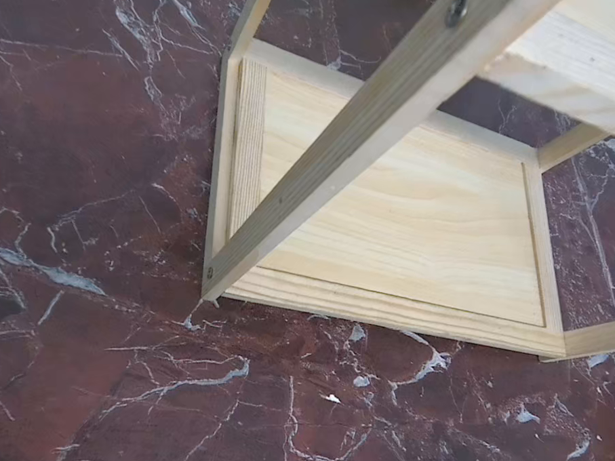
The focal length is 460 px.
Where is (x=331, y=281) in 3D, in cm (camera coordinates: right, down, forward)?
(1.4, 3.3, 31.0)

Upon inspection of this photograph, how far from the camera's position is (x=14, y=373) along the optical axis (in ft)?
0.700

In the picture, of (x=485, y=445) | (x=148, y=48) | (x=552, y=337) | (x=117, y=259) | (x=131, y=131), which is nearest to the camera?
(x=117, y=259)

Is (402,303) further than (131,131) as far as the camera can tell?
Yes

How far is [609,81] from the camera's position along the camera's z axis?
0.133 meters

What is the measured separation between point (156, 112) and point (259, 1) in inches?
3.63

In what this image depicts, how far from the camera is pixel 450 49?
117mm

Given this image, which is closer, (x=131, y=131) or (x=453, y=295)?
(x=131, y=131)

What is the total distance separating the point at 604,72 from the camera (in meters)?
0.133

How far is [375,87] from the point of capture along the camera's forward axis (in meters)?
0.144

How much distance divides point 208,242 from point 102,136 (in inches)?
3.68

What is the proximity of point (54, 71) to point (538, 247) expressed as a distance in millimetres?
398

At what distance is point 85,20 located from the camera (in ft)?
1.016

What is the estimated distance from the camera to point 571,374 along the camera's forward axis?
427 mm

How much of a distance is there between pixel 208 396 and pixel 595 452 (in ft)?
1.136

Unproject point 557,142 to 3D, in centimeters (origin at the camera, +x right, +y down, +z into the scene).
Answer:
(21.7, -6.9, 45.6)

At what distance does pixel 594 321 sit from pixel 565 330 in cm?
4.6

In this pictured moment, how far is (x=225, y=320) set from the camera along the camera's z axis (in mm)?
284

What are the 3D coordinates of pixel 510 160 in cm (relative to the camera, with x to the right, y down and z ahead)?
(17.6, -5.5, 45.0)

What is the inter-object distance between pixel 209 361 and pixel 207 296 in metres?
0.038

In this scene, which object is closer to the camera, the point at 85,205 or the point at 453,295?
the point at 85,205

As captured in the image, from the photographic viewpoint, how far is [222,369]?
10.66 inches

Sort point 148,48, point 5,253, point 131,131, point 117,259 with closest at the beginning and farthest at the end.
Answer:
point 5,253, point 117,259, point 131,131, point 148,48
